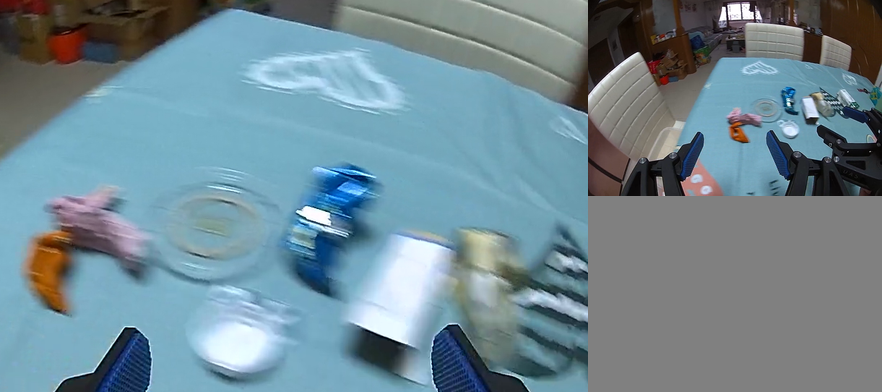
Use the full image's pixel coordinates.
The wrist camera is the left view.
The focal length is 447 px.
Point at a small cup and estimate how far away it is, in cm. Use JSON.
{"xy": [239, 339], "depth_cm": 22.4}
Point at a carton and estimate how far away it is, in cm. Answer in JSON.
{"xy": [402, 310], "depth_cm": 21.6}
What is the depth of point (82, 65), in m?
2.08
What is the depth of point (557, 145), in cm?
41.4
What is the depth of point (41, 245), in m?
0.23
